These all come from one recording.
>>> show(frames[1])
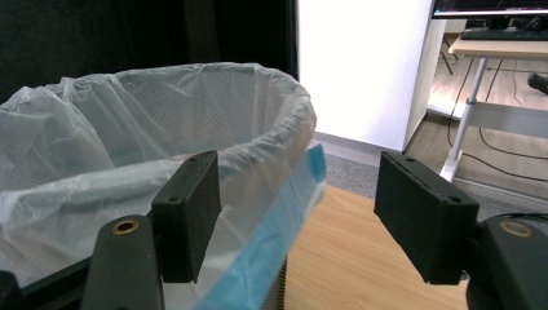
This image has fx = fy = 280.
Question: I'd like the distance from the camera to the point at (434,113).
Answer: 221.0 cm

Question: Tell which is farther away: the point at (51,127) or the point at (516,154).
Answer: The point at (516,154)

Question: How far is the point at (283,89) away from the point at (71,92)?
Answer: 20.0 cm

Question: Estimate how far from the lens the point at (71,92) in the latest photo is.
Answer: 26.1 cm

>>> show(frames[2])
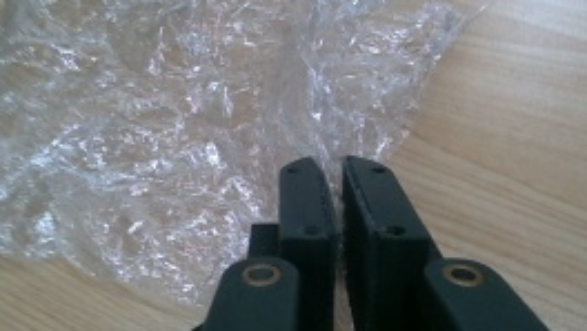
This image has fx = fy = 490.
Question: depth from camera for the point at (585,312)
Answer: 10.9 cm

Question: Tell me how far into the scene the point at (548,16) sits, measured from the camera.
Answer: 16.3 cm

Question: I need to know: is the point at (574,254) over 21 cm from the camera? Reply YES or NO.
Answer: NO

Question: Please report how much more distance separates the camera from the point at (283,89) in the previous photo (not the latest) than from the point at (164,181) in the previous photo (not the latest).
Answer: 11.4 cm

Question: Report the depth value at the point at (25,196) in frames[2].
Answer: 11.3 cm

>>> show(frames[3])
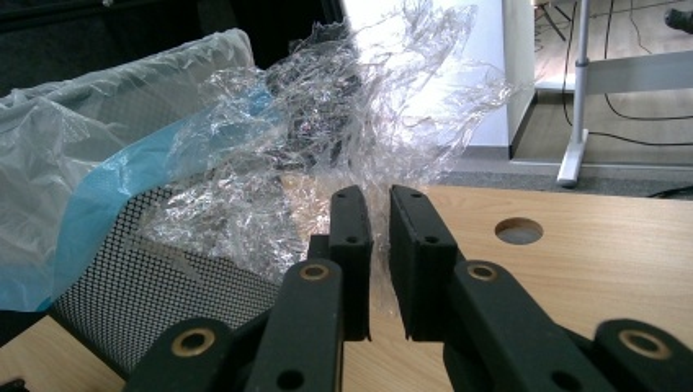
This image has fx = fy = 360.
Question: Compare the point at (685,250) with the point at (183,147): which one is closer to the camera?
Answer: The point at (183,147)

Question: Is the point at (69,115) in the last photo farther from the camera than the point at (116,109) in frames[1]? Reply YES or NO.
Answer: NO

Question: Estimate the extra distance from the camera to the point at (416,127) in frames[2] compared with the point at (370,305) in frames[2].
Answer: 5.7 cm

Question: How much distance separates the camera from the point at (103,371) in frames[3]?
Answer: 37.8 cm

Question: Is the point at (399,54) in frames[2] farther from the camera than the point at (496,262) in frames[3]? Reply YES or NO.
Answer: NO

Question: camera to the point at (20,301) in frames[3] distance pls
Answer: 20.4 cm

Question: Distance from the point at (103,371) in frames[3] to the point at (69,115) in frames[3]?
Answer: 34.7 cm

